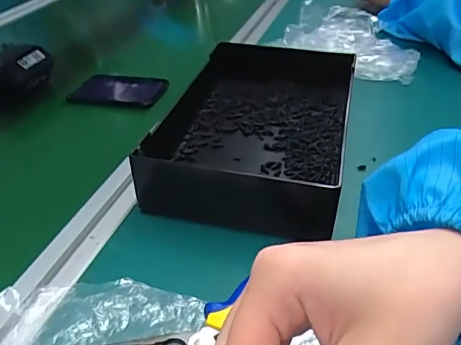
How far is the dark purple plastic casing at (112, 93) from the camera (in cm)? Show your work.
Endpoints: (74, 90), (162, 95)
Physical span: about 11.5 cm
Span in the image = sqrt((162 - 74)^2 + (95 - 90)^2) = 88 px
Focal length: about 470 px
Depth = focal length * physical span / span in the image = 470 * 11.5 / 88 = 61.4 cm
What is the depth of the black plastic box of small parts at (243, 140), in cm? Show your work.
Endpoints: (129, 157), (343, 157)
Physical span: about 21.2 cm
Span in the image = 343 - 129 = 214 px
Depth = focal length * physical span / span in the image = 470 * 21.2 / 214 = 46.6 cm
